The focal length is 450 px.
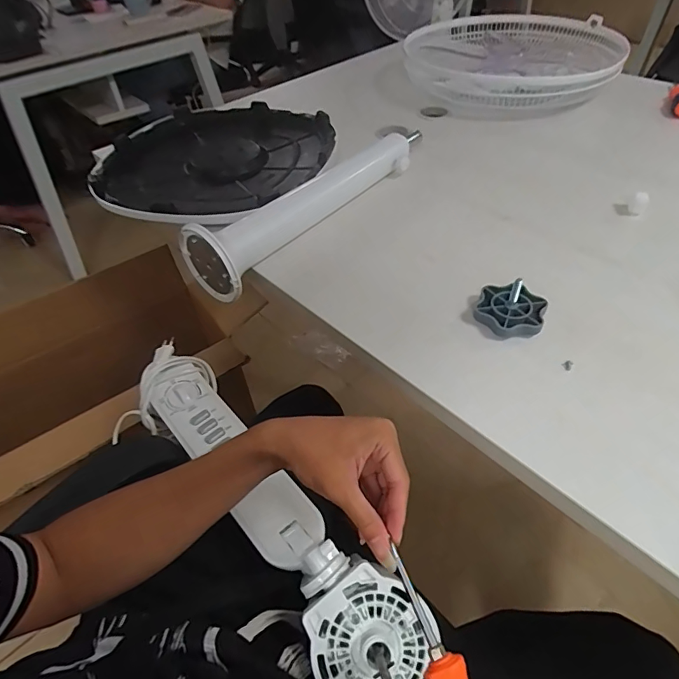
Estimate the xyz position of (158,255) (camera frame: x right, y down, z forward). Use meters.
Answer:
(-0.372, -0.173, 0.933)

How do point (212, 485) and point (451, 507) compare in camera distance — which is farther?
point (451, 507)

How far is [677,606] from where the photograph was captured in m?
0.830

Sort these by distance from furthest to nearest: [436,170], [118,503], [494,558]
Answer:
[494,558] > [436,170] > [118,503]

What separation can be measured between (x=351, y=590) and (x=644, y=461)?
300 mm

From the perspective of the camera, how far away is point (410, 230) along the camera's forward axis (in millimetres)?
678

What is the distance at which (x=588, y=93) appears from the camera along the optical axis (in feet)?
2.985

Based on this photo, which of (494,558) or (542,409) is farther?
(494,558)

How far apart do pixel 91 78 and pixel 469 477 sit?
5.579 ft

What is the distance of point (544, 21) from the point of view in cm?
114.4

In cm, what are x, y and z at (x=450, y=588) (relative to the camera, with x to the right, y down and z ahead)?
(25.6, 57.5, 104.7)

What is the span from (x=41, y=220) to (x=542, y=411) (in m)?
2.453

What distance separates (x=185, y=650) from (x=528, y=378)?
0.424 metres

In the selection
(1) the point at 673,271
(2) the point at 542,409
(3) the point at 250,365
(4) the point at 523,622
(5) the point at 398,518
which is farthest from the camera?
(3) the point at 250,365

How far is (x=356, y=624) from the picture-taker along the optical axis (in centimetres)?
41.9

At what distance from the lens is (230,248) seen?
1.906ft

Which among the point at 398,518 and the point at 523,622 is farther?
the point at 523,622

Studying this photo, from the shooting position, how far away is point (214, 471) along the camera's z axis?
1.213ft

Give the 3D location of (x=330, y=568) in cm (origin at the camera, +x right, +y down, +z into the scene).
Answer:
(-0.9, 22.2, 44.1)

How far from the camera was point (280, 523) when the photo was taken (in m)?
0.484

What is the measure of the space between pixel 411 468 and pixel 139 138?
92.2 cm

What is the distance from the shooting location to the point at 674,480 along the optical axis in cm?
40.7

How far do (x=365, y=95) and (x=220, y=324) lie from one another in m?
0.697
